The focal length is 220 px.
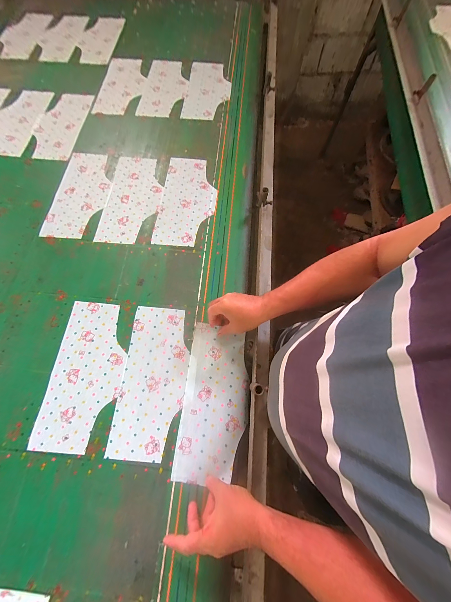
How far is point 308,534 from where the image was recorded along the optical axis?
0.334 meters

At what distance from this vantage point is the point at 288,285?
1.474 feet

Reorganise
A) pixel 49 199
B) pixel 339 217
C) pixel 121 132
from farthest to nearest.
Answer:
1. pixel 339 217
2. pixel 121 132
3. pixel 49 199

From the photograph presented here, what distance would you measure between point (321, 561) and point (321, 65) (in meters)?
2.766

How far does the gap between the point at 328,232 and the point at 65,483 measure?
1931 mm

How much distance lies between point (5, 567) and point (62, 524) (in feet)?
0.386

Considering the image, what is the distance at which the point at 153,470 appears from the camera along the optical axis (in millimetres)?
453

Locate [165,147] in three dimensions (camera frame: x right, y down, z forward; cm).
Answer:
(-20.6, -52.3, 76.0)

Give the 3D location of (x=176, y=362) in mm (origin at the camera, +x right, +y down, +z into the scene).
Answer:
(-115, 144, 524)

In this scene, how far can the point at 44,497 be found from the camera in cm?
43.9

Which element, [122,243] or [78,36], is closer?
[122,243]

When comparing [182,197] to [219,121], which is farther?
[219,121]

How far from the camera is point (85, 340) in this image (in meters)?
0.544

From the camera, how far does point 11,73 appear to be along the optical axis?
907 millimetres

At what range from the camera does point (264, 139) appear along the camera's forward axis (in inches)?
31.20

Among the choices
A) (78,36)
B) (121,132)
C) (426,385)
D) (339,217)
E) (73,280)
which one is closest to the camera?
(426,385)

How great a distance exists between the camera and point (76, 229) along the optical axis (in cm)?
65.2

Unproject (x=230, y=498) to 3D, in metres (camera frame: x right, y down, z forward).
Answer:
(0.008, 0.337, 0.379)

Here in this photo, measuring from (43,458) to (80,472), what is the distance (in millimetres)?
87

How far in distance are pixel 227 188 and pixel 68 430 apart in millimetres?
749

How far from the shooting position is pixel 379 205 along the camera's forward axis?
4.103 feet

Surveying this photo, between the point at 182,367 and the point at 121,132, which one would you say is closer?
the point at 182,367

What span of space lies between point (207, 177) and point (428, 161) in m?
0.714
